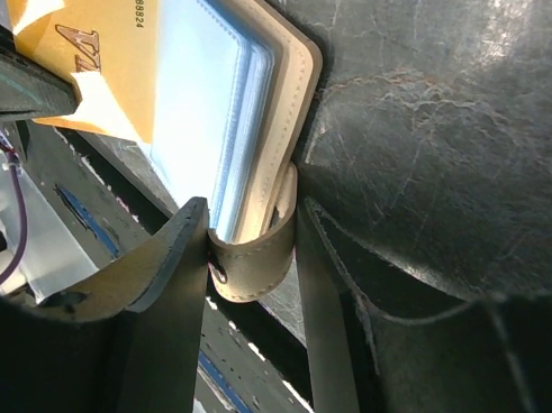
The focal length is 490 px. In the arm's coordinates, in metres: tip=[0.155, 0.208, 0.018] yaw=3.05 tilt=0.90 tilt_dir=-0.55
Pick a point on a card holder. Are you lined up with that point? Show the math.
Card holder: at (254, 259)
Where the gripper would land if lowered vertically: (269, 197)
Offset right in the image ≈ 0.012 m, ignoring height (the point only appears left of the landing spot because of the viewpoint)
Offset up in the image ≈ -0.007 m
Image right, in the arm's axes = (cos(yaw), sin(yaw)) = (cos(3.05), sin(3.05)) = (-0.996, 0.091)
Image up, in the arm's axes = (-sin(yaw), cos(yaw)) = (-0.091, -0.996)
Move = offset right · image right + offset up · image up = 0.012 · (-0.996, 0.091) + (-0.007) · (-0.091, -0.996) = (-0.011, 0.008) m
Goal = tip + move = (0.155, 0.208) + (-0.011, 0.008) = (0.144, 0.216) m
Length of the move = √((-0.011)² + 0.008²) = 0.014 m
Lined up (within 0.02 m)? 0.014 < 0.02, so yes
